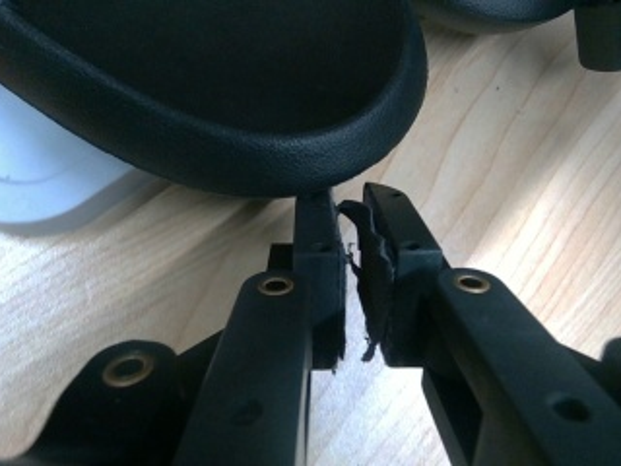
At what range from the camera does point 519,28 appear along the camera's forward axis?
130 millimetres

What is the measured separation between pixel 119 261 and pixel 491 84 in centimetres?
14.3

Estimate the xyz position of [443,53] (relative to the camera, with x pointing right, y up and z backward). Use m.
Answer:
(0.049, 0.067, -0.155)

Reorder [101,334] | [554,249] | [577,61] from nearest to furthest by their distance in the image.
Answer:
[101,334], [554,249], [577,61]

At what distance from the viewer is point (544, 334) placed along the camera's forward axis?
6.0 centimetres

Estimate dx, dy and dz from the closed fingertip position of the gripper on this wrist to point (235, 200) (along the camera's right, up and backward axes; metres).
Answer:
(-0.028, 0.005, -0.014)

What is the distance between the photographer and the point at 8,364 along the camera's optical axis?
0.098 m

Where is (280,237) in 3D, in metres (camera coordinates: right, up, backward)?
(-0.009, -0.001, -0.122)

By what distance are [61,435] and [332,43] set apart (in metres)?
0.092

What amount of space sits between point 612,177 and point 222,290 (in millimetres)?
155

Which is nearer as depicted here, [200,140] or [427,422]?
[200,140]

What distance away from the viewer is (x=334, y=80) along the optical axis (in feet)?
0.315

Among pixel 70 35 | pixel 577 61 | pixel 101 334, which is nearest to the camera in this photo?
pixel 70 35

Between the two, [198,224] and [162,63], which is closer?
[162,63]

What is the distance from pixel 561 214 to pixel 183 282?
5.23 inches

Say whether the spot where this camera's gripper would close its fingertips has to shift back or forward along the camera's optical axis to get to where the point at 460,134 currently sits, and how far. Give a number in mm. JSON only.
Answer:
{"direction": "forward", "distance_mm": 41}

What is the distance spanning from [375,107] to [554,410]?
0.225ft

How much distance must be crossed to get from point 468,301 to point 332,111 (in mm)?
50

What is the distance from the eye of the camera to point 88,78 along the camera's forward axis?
0.080m

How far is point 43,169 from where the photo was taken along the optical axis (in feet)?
0.335

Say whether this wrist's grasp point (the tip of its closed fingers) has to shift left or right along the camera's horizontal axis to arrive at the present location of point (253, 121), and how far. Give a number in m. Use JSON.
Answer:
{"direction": "left", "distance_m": 0.019}

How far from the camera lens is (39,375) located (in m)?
0.099

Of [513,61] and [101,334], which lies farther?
[513,61]

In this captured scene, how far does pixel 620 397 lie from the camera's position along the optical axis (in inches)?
2.21

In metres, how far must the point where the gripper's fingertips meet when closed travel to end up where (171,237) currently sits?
0.045

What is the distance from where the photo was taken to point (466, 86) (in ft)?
0.507

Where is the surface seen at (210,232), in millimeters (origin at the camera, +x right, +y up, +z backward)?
(-28, 0, -117)
